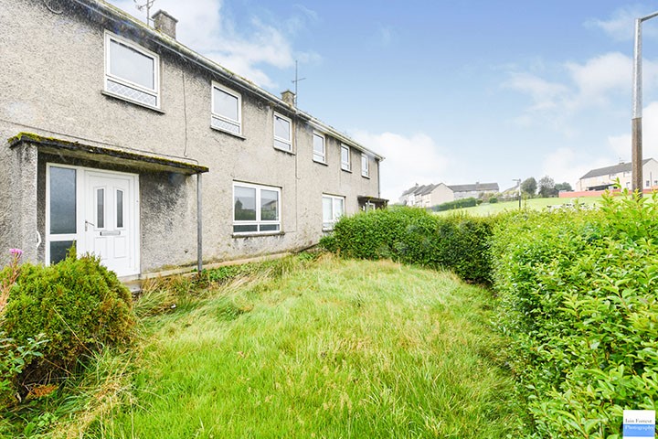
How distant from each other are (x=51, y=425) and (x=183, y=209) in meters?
6.12

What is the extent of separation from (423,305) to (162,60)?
8855 mm

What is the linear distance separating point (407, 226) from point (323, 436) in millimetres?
8616

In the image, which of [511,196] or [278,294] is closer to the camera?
[278,294]

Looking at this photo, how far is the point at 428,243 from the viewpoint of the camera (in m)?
9.58

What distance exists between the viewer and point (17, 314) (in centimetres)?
262

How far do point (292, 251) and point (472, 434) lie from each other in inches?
406

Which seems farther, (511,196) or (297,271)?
(511,196)

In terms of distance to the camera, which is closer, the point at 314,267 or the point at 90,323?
the point at 90,323

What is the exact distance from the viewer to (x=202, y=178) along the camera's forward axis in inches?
332

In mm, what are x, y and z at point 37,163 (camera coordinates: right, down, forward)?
(-5106, -983, 4898)

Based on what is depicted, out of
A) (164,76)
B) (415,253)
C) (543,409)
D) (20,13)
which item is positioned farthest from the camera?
(415,253)

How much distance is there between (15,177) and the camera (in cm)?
471

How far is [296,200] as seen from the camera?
12.4 meters

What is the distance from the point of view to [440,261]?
9.33 meters

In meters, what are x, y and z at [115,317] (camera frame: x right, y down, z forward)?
(-2.56, 1.18, 3.36)

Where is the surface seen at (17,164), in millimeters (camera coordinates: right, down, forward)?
(-5242, -931, 4719)

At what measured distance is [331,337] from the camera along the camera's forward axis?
11.8 feet

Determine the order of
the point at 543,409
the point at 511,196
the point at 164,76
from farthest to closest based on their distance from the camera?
the point at 511,196 > the point at 164,76 > the point at 543,409

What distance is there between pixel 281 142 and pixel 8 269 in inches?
387

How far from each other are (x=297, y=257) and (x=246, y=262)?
2.07 meters

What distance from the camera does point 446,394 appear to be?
2549mm

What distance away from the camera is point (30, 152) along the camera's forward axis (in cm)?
470
